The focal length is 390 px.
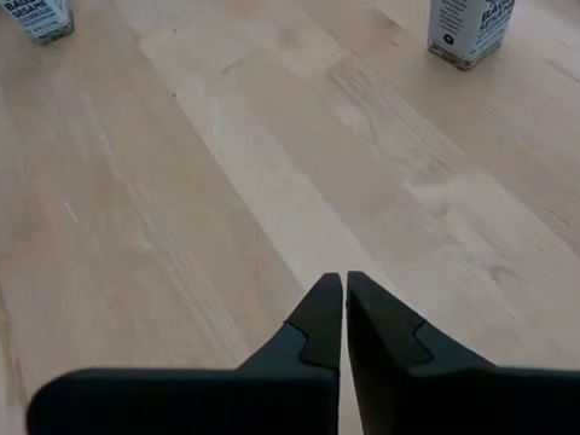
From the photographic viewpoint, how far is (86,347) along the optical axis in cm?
26.1

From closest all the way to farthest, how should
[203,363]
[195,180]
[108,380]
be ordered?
[108,380], [203,363], [195,180]

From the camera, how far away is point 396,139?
0.900 ft

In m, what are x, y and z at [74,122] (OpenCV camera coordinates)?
(-0.195, -0.086, 0.359)

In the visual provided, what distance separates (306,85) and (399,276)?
0.17 meters

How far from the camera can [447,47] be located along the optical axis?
28.2cm

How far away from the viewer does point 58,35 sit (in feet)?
1.38

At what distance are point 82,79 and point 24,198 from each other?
13.1 centimetres

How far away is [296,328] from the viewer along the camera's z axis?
2.79 inches

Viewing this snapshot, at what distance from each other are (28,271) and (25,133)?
0.476 feet

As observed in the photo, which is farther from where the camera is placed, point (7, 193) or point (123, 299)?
point (7, 193)

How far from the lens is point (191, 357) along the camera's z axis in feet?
0.79

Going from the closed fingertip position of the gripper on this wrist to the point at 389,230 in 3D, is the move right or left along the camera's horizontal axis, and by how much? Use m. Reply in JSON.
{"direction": "right", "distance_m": 0.049}

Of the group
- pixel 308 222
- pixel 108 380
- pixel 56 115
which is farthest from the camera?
pixel 56 115

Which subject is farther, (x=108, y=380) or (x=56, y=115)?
(x=56, y=115)

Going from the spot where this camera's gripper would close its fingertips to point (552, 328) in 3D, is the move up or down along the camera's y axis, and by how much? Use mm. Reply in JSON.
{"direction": "down", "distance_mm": 40}

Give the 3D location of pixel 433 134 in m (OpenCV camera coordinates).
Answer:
(0.100, -0.058, 0.269)

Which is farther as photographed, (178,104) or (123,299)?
(178,104)

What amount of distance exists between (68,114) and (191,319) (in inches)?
9.58

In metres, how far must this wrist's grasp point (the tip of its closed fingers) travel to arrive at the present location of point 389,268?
0.14

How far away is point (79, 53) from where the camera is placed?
404mm

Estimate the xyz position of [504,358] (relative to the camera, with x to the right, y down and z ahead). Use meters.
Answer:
(0.114, 0.075, 0.202)

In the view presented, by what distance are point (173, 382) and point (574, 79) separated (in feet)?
1.07

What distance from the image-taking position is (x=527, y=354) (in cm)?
19.9

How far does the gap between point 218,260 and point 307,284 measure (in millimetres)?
65

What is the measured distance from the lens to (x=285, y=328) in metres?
0.07

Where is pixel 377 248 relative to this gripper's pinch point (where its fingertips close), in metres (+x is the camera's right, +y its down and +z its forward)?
(0.041, 0.000, 0.135)
